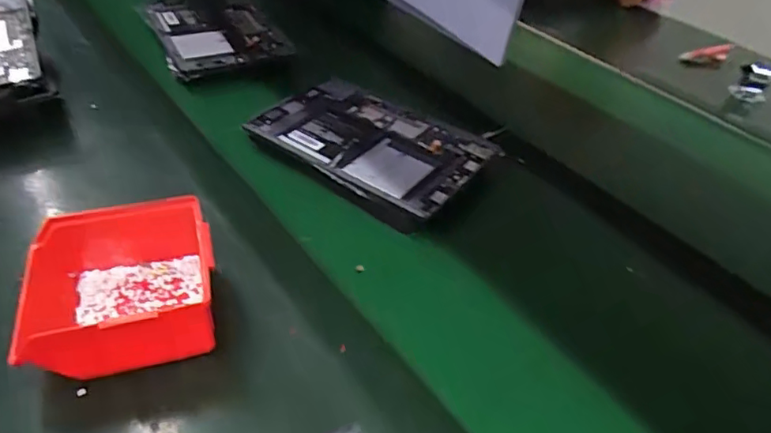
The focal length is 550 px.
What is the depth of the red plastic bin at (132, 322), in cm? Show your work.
Endpoints: (20, 289), (211, 289)
True size ≈ 15.0 cm
Size in pixels = 211 − 20 = 191 px
Depth = focal length × true size ÷ size in pixels = 550 × 15.0 ÷ 191 = 43.2 cm
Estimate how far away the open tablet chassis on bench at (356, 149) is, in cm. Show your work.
Endpoints: (242, 125), (501, 155)
True size ≈ 30.5 cm
Size in pixels = √((501 − 242)² + (155 − 125)²) = 261 px
Depth = focal length × true size ÷ size in pixels = 550 × 30.5 ÷ 261 = 64.3 cm
